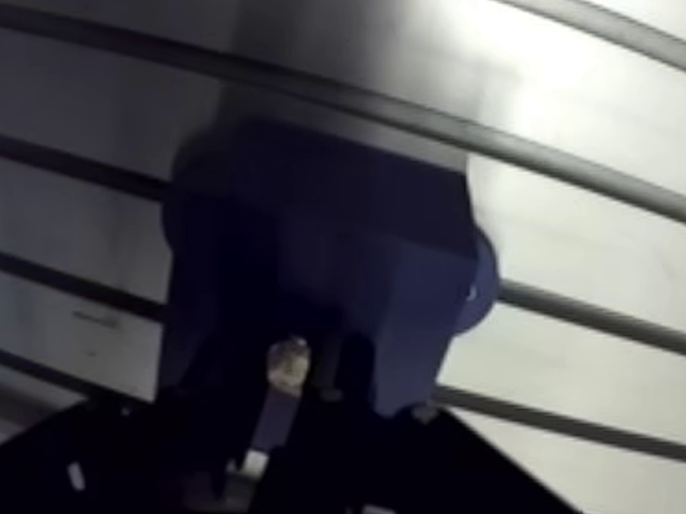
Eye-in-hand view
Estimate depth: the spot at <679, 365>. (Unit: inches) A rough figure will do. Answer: Around 10 in
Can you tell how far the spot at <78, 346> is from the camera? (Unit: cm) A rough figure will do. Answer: Around 28 cm
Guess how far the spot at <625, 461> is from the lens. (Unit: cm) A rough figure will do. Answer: Around 27 cm
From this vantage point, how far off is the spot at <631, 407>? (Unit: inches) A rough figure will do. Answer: Around 10 in
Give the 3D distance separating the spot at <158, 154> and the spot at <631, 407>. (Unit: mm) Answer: Around 205 mm
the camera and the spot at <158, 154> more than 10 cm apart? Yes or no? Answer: Yes
